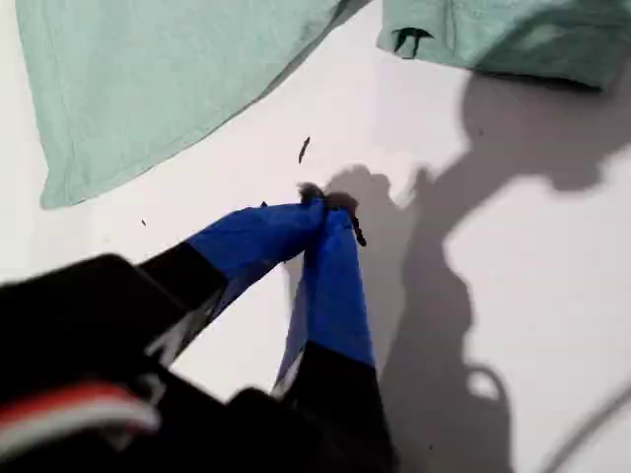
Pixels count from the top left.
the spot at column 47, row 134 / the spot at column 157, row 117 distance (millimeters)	85
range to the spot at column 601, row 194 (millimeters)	147
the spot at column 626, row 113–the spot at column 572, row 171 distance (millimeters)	22
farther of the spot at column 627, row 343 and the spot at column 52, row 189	spot at column 52, row 189
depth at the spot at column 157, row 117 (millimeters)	241
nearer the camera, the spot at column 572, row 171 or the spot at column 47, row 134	spot at column 572, row 171
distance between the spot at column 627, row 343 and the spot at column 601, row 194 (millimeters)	46
